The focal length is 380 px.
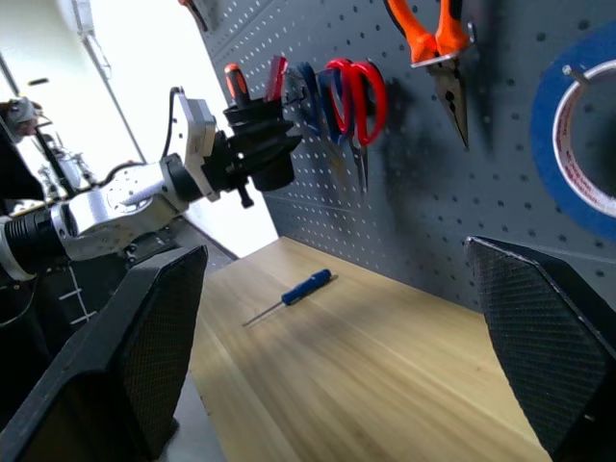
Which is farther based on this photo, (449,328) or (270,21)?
(270,21)

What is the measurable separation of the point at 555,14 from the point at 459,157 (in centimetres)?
12.6

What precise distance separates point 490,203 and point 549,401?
0.935 feet

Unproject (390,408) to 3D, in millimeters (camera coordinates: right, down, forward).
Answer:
(81, 163, 346)

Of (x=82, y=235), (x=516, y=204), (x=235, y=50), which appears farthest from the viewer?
(x=235, y=50)

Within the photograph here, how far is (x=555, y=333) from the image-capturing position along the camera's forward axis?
0.223 ft

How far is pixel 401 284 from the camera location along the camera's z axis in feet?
1.689

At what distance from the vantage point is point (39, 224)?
14.69 inches

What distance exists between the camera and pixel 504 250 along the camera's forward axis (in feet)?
0.279

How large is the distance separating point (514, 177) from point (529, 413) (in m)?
0.260

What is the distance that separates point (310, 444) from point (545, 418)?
12.45 inches

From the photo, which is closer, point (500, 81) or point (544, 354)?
point (544, 354)

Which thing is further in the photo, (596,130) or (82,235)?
(82,235)

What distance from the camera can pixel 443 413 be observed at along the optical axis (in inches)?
12.62

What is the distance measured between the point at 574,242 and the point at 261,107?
0.365 meters

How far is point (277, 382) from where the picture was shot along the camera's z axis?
1.428ft

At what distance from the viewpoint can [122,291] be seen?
0.235 feet

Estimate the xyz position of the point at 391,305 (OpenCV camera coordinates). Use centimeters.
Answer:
(11.3, 9.5, 48.4)

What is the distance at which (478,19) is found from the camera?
263mm

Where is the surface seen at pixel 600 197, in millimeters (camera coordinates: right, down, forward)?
(161, -18, 202)

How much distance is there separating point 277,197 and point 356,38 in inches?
17.01

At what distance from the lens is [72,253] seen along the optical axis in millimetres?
386

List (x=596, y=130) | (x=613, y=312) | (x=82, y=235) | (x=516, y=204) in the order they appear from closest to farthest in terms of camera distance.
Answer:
(x=613, y=312) → (x=596, y=130) → (x=516, y=204) → (x=82, y=235)
